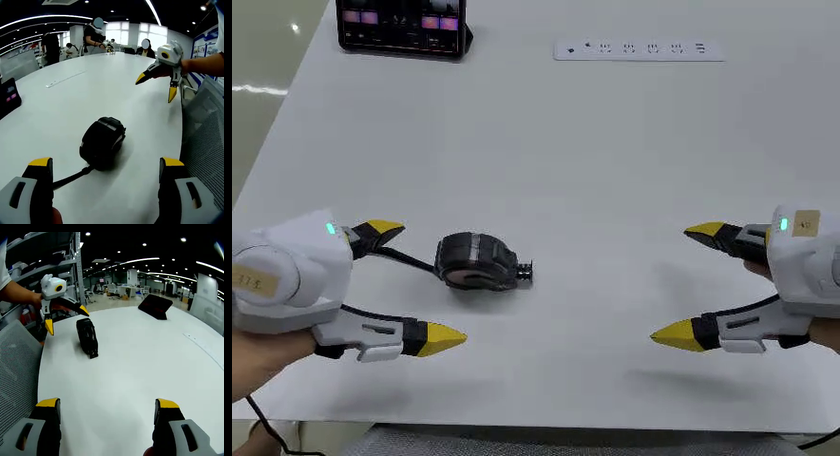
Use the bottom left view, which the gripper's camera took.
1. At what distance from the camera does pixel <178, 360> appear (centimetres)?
24.7 cm
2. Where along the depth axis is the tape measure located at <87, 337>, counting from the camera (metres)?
0.254 m
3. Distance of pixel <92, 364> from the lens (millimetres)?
244 mm
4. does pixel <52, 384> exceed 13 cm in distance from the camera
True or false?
true
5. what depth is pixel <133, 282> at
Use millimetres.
5063 mm
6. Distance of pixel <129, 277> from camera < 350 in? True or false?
true
